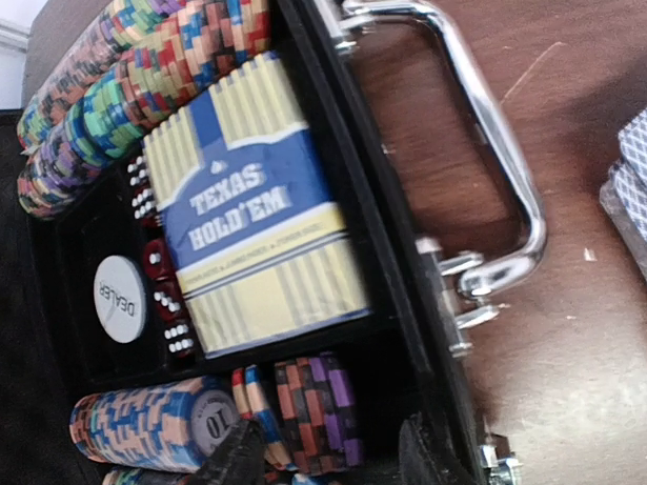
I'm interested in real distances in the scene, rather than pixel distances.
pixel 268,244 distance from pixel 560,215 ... 9.5 cm
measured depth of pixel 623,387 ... 8.6 cm
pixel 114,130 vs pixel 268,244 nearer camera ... pixel 268,244
